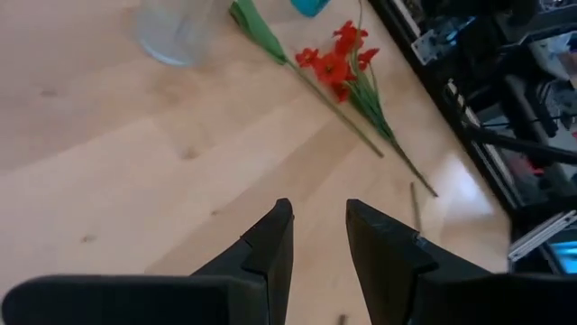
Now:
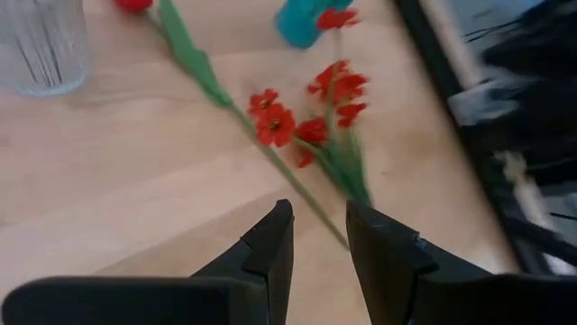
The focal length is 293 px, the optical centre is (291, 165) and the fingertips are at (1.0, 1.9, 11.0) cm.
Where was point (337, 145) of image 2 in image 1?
[361, 83]
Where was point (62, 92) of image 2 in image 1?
[190, 63]
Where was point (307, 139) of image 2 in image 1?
[343, 80]
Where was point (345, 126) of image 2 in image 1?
[364, 68]
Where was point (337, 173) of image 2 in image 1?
[364, 104]
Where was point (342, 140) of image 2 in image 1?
[363, 79]
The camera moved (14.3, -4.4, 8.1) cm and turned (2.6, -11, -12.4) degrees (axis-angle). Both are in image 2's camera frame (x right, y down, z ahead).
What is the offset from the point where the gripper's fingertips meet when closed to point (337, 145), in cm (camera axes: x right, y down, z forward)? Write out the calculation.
Match in image 1: (361, 83)
Lens distortion: small
Corrected for the turn = (361, 83) rotated by (-2.6, 11, 12.4) degrees = (439, 116)
Disparity in x = 439 - 337 = 102 px
Pixels from centre = 439 - 291 = 148 px
Depth = (focal length * move right - pixels from centre * move ahead) / disparity = (293 * 14.3 - 148 * 8.1) / 102 = (4189.9 - 1198.8) / 102 = 2991.1 / 102 = 29.3 cm
Right of the camera = (x - centre x) * depth / focal length = (337 - 291) * 29.3 / 293 = 4.6 cm
Down from the camera = (y - centre y) * depth / focal length = (145 - 165) * 29.3 / 293 = -2.0 cm
From the fingertips = (right, down, depth) - fingertips = (4.6, -2.0, 29.3) - (1.0, 1.9, 11.0) = (3.6, -3.9, 18.3) cm
Between the fingers? no
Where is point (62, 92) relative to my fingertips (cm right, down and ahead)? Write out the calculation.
Match in image 1: (190, 63)
Lens distortion: small
Corrected for the turn = (190, 63) rotated by (-2.6, 11, 12.4) degrees = (272, 69)
Disparity in x = 272 - 62 = 210 px
Pixels from centre = 272 - 291 = -19 px
Depth = (focal length * move right - pixels from centre * move ahead) / disparity = (293 * 14.3 - (-19) * 8.1) / 210 = (4189.9 - (-153.9)) / 210 = 4343.8 / 210 = 20.7 cm
Right of the camera ~ -16.4 cm
Down from the camera ~ -5.3 cm
From the fingertips = (right, down, depth) - fingertips = (-16.4, -5.3, 20.7) - (1.0, 1.9, 11.0) = (-17.4, -7.2, 9.7) cm
Between the fingers? no
